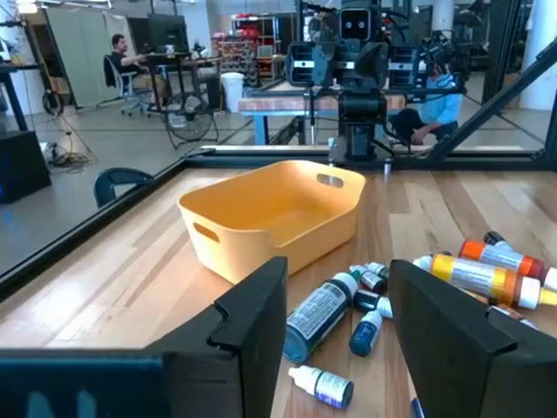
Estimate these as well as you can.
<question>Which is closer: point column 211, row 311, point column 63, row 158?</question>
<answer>Point column 211, row 311</answer>
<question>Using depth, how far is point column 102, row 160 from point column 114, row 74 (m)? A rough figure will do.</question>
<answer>Roughly 1.2 metres</answer>
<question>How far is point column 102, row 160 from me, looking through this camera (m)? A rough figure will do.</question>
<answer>Roughly 3.5 metres</answer>
